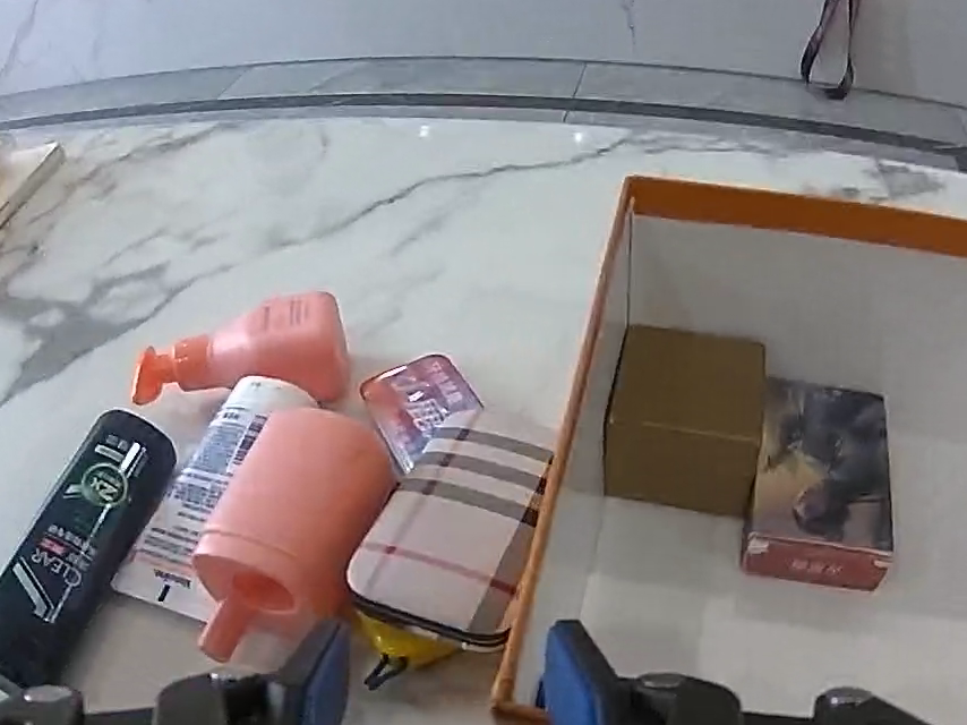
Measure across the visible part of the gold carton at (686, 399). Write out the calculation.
Physical span ≈ 7.1 cm
Endpoints: (672, 506), (696, 334)
Span in the image = √((696 − 672)² + (506 − 334)²) = 174 px
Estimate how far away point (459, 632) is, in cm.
26.8
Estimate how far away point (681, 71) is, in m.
1.601
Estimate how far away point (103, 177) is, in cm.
63.0
